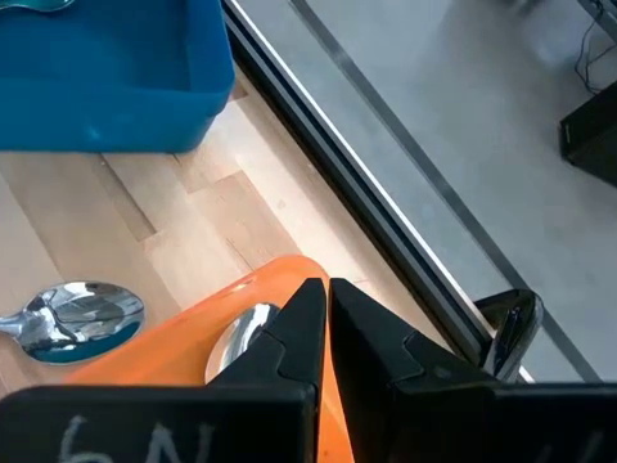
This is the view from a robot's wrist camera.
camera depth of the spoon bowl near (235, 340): 21.6 cm
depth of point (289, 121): 31.9 cm
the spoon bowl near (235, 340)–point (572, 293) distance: 176.4 cm
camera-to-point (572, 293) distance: 162.4 cm
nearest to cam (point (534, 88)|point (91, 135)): point (91, 135)
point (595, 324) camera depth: 160.1 cm
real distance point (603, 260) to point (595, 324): 32.7 cm
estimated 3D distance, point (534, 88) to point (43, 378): 247.0 cm
